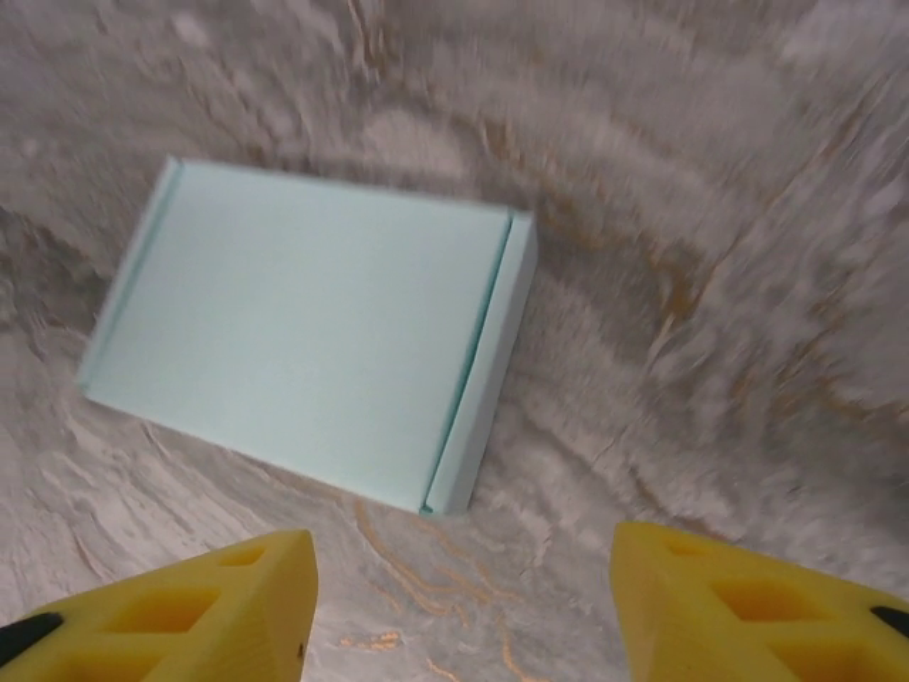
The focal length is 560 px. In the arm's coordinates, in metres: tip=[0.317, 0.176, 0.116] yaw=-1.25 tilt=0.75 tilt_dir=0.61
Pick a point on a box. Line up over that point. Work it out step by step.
Box: pixel (313, 327)
Where the gripper would land: (544, 521)
Offset right in the picture ≈ -0.070 m
Offset up in the picture ≈ 0.066 m
Picture right, in the arm's axes = (cos(yaw), sin(yaw)) = (cos(-1.25), sin(-1.25)) = (0.315, -0.949)
Picture up, in the arm's axes = (-sin(yaw), cos(yaw)) = (0.949, 0.315)
Move = offset right · picture right + offset up · picture up = -0.070 · (0.315, -0.949) + 0.066 · (0.949, 0.315) = (0.041, 0.087) m
New position = tip + move = (0.317, 0.176) + (0.041, 0.087) = (0.358, 0.263) m
Distance to move = √(0.041² + 0.087²) = 0.096 m
Lined up before moving (within 0.02 m)? 0.096 ≥ 0.02, so no
